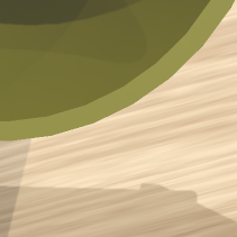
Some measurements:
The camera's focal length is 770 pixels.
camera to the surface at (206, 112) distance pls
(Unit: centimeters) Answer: 23
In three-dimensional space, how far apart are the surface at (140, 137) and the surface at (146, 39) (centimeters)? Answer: 11
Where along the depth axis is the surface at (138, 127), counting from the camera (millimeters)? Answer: 228
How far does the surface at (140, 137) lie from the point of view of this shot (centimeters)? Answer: 23
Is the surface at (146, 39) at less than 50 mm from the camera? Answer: no
